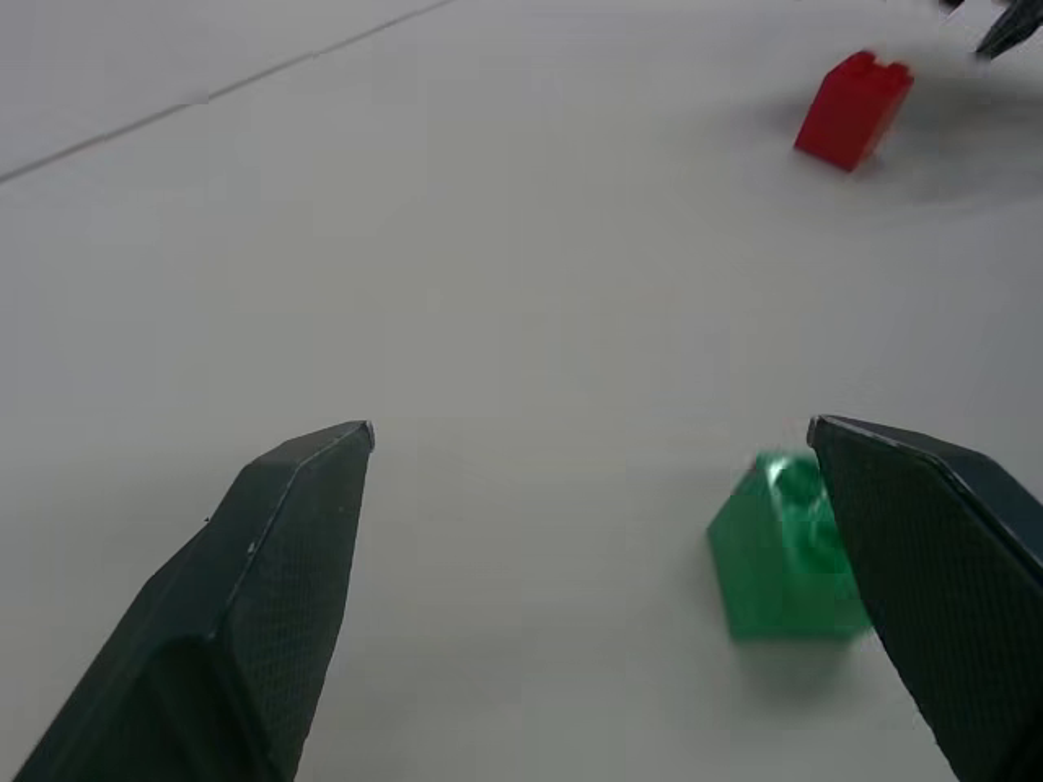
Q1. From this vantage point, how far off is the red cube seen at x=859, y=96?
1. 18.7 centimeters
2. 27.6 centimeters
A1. 2

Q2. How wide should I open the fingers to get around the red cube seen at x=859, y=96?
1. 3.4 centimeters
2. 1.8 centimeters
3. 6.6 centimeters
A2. 1

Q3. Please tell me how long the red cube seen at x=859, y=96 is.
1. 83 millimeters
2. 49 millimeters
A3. 2

